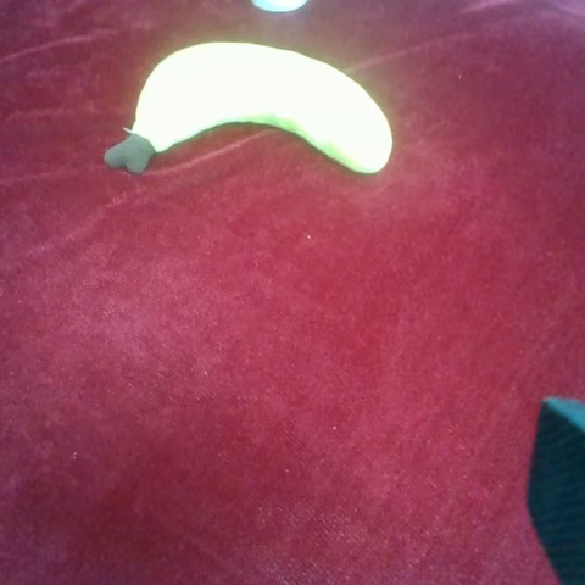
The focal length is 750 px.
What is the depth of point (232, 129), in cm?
50.8
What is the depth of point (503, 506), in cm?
35.7
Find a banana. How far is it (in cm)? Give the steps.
Location: (207, 85)
Edges: (137, 107), (379, 107)
Span in the image = 379 − 137 = 242 px
Actual span ≈ 15.9 cm
Distance = focal length × actual span ÷ span in the image = 750 × 15.9 ÷ 242 = 49.3 cm
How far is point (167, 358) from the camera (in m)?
0.410
